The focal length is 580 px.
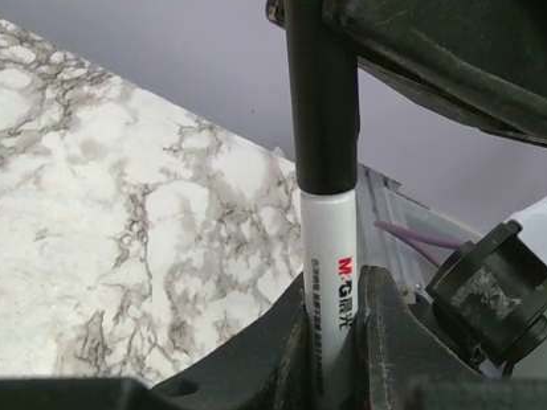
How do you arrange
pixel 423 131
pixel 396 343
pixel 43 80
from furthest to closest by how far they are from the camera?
pixel 423 131 → pixel 43 80 → pixel 396 343

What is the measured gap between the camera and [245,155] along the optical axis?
0.610m

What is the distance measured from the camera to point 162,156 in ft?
1.743

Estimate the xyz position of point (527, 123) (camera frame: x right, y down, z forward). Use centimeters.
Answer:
(5.1, -1.7, 10.9)

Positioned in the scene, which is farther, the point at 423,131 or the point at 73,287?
the point at 423,131

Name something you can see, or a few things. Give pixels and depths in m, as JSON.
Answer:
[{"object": "black cap", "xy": [319, 68], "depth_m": 0.091}, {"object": "white pen barrel", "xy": [330, 253], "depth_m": 0.103}]

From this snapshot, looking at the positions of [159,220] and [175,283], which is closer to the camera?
[175,283]

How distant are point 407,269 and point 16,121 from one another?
37.5 centimetres

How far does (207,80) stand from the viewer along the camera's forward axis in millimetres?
639

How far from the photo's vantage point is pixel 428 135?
2.272 ft

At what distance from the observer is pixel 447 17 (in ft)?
0.309

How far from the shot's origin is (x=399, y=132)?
0.690 metres

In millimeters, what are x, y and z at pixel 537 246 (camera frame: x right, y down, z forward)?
(191, 30, 392)

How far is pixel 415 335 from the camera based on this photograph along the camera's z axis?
0.094 meters

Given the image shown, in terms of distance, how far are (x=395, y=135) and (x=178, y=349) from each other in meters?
0.417

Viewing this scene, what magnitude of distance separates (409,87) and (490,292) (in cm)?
31.1

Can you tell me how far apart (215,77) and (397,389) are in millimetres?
595

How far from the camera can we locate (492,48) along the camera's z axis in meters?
0.101
